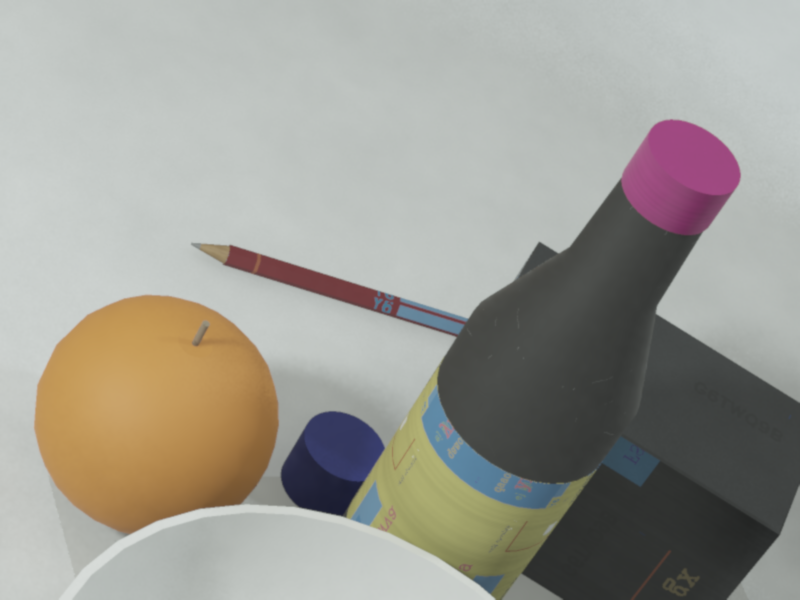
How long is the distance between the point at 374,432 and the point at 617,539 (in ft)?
0.308

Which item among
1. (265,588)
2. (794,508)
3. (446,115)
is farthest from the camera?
(446,115)

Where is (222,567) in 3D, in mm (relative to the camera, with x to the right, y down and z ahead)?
(-56, 84, 809)

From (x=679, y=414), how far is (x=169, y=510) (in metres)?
0.186

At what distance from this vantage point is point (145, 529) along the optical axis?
77.9cm

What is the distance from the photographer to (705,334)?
3.507 feet

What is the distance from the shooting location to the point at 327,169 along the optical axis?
104.2 cm

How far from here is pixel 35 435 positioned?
885mm

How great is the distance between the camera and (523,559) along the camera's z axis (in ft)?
2.741

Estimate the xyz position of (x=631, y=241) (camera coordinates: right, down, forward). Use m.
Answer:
(0.067, -0.017, 0.750)

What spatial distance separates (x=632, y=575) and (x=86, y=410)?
21.2 cm

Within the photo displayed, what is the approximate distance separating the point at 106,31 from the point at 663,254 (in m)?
0.365

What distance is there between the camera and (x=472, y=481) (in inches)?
31.60

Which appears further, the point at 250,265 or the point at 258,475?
the point at 250,265

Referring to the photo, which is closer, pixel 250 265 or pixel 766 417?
pixel 766 417

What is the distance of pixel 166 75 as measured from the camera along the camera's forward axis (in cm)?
104.0

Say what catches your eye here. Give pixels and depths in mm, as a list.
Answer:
- bottle (547,372): 775 mm
- cylinder (330,462): 900 mm

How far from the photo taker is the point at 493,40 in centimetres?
114.8
